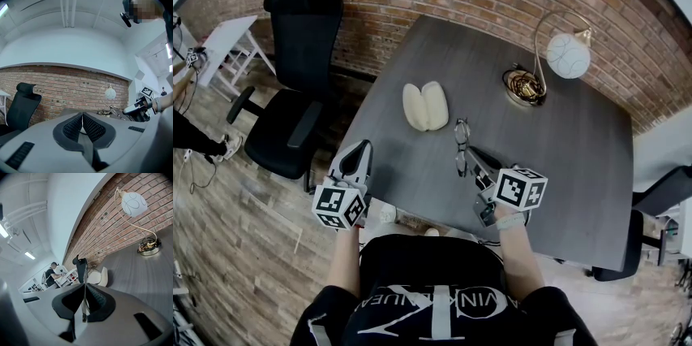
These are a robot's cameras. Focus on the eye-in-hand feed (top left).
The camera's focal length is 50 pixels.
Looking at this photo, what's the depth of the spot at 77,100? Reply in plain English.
Approximately 80.0 cm.
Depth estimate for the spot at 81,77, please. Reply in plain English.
88.2 cm, roughly.
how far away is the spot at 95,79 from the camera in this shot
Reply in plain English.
I'd estimate 93.5 cm.
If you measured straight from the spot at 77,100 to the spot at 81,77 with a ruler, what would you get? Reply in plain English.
About 38.8 cm apart.
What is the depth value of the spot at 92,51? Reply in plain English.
The spot at 92,51 sits about 85.6 cm away.
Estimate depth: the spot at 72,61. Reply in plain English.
It's 74.4 cm away.
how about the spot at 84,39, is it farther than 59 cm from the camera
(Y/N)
Y.
